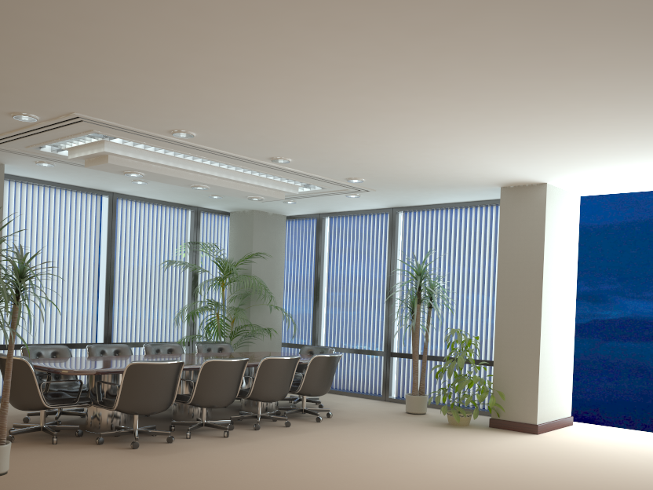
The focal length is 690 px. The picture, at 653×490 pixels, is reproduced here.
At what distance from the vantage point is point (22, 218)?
948 centimetres

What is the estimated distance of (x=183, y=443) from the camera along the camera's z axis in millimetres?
6861

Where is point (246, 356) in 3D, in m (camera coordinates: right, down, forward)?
(-1.04, 1.46, 8.96)

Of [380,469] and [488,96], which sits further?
[380,469]

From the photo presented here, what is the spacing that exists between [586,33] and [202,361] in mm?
5493

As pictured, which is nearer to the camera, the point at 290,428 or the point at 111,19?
the point at 111,19

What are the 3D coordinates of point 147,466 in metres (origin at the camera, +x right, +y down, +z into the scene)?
(-1.54, 1.91, 5.81)

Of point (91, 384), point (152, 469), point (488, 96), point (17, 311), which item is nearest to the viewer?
point (17, 311)

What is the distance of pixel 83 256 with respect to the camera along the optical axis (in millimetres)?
10178

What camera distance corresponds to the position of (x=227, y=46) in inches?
176

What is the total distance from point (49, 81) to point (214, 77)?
1.29 meters

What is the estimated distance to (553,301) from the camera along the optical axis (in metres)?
8.64

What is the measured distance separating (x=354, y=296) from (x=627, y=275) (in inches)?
982

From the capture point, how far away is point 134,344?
10.6 meters

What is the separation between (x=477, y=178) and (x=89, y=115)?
4472mm

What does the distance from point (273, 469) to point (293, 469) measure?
19 centimetres

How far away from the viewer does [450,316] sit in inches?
381

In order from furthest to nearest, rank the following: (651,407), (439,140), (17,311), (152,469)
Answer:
(651,407) → (439,140) → (152,469) → (17,311)

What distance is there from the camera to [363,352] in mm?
11089

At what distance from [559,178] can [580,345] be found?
26731 millimetres

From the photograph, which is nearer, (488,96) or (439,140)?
(488,96)

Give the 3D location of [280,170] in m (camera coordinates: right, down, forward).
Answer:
(-0.54, -0.87, 8.23)

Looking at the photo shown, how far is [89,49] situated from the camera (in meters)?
4.61
